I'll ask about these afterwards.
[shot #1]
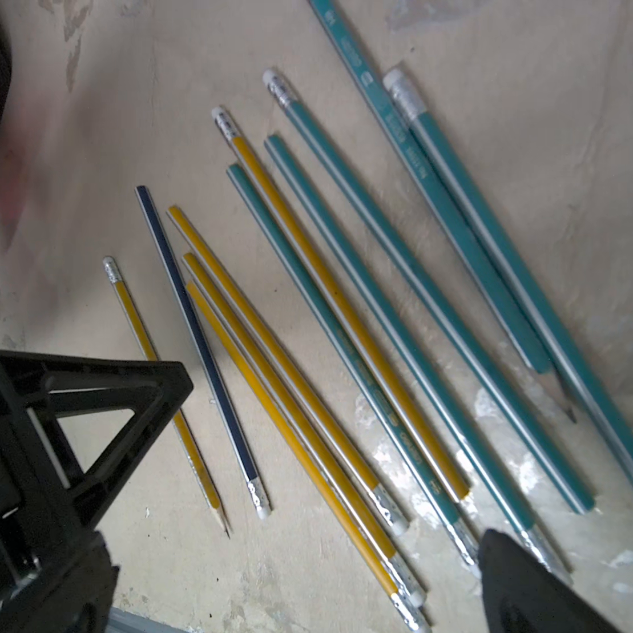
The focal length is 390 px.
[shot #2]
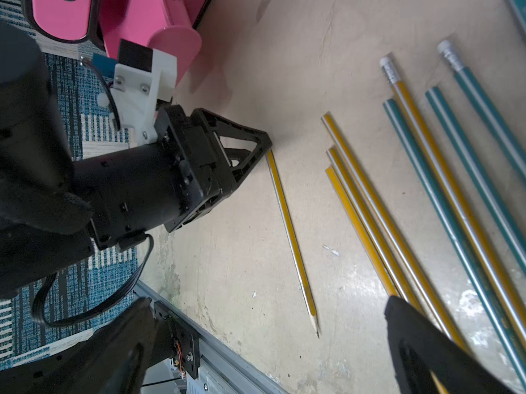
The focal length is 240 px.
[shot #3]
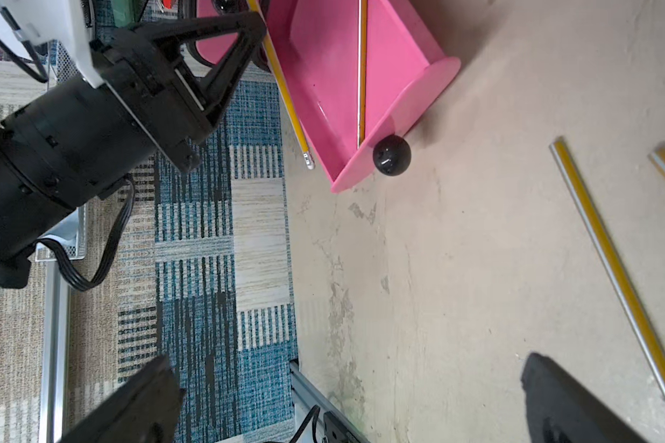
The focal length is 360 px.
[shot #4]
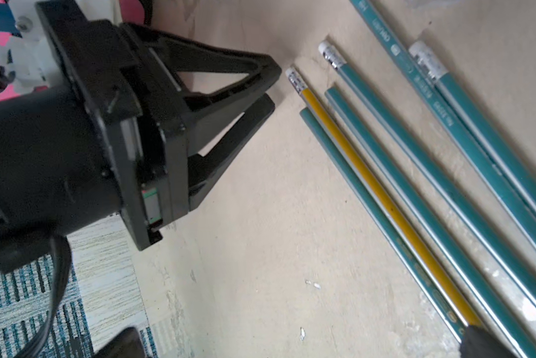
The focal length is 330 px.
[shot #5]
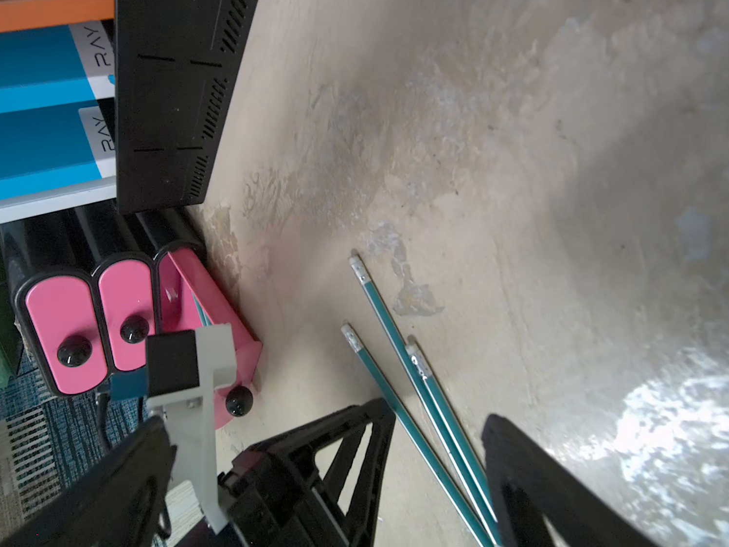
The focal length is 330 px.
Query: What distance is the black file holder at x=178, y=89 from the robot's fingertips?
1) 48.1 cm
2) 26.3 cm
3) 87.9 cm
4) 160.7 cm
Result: 2)
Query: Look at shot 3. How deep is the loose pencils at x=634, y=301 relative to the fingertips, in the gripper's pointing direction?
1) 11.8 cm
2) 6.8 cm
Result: 2)
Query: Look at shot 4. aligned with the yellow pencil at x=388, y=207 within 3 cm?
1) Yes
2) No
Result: 2)
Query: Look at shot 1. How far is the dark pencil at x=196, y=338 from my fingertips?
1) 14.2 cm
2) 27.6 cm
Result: 1)
